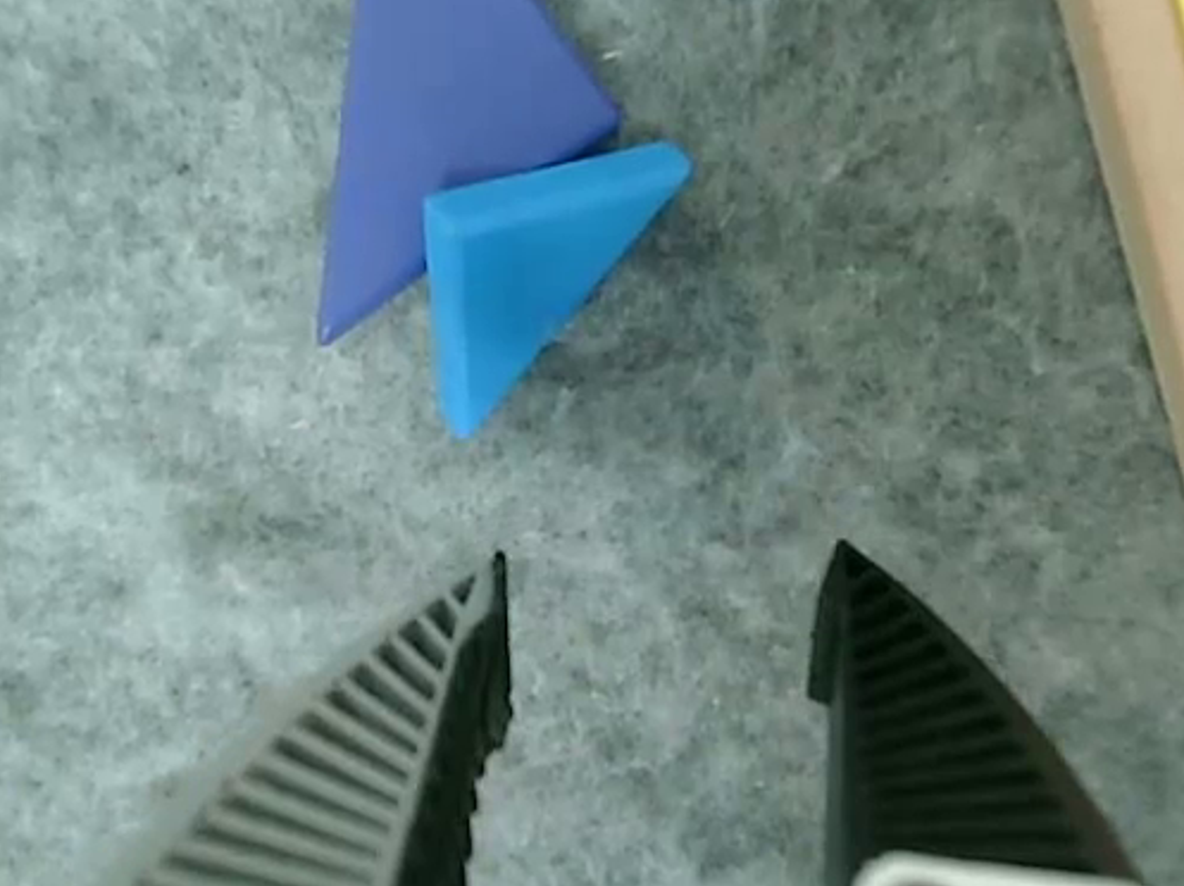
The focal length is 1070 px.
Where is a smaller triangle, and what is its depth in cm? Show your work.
Position in the image: (515, 263)
Opposite edges: (446, 190), (581, 303)
Size in pixels = sqrt((581 - 446)**2 + (303 - 190)**2) = 176 px
True size ~ 2.3 cm
Depth = focal length * true size / size in pixels = 1070 * 2.3 / 176 = 14.0 cm
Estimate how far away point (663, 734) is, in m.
0.161
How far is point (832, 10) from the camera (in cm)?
14.4
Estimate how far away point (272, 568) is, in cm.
15.7
